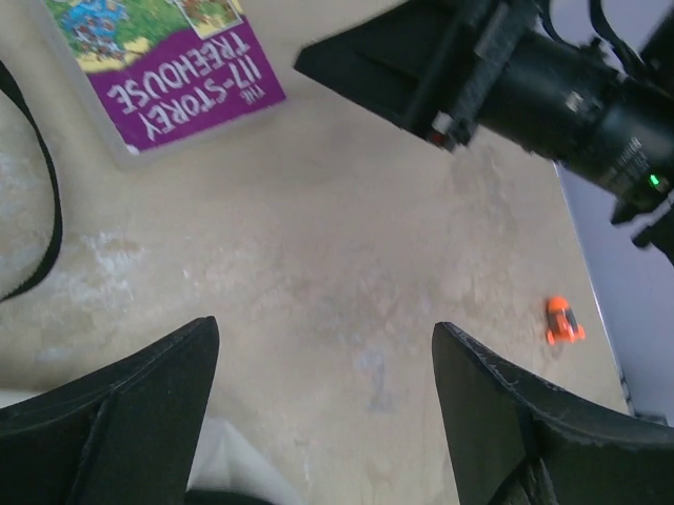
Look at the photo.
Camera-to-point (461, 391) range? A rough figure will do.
11 centimeters
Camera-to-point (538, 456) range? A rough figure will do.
7 centimeters
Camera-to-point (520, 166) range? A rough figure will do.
52 centimeters
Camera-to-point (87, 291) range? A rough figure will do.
29 centimeters
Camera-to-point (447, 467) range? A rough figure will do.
42 centimeters
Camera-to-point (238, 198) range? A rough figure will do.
34 centimeters
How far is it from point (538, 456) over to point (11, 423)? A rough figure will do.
8 centimeters
